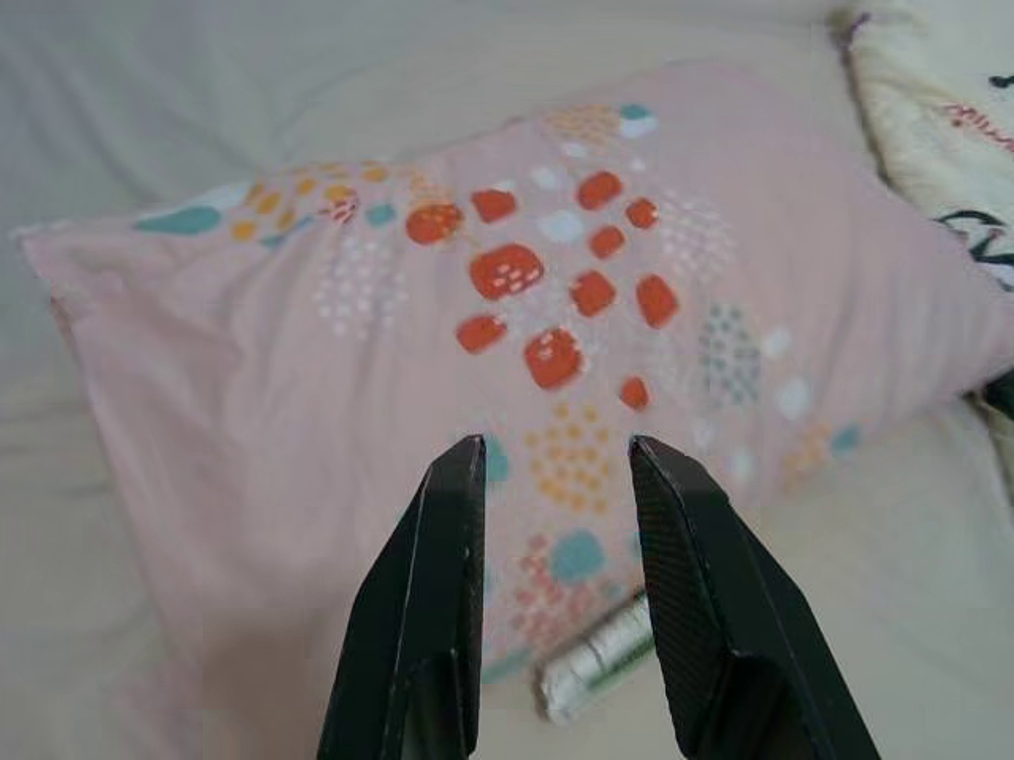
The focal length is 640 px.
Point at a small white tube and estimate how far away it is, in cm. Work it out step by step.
Pixel: (598, 653)
Opposite edges: (583, 638), (614, 680)
Size in pixels = √((614 − 583)² + (680 − 638)²) = 52 px
Real size ≈ 3.1 cm
Distance = focal length × real size / size in pixels = 640 × 3.1 / 52 = 38.2 cm
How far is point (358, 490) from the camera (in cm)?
31.7
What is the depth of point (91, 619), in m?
0.372
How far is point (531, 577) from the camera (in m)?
0.332
